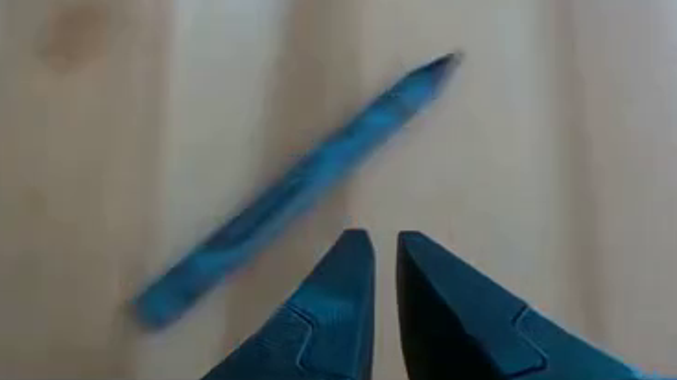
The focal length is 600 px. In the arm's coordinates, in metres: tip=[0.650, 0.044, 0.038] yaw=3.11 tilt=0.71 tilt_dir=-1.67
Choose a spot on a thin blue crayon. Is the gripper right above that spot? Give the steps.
Thin blue crayon: at (297, 189)
Where the gripper would land: (397, 266)
Error right in the picture ~ -0.018 m
Error up in the picture ~ 0.012 m
Picture right, in the arm's axes = (cos(yaw), sin(yaw)) = (cos(3.11), sin(3.11)) = (-1.000, 0.032)
Picture up, in the arm's axes = (-sin(yaw), cos(yaw)) = (-0.032, -1.000)
Move = error right * picture right + error up * picture up = -0.018 * (-1.000, 0.032) + 0.012 * (-0.032, -1.000) = (0.018, -0.013) m
Goal = tip + move = (0.650, 0.044) + (0.018, -0.013) = (0.668, 0.031) m
Length of the move = sqrt(0.018**2 + (-0.013)**2) = 0.022 m
Lined up (within 0.02 m)? 0.022 >= 0.02, so no
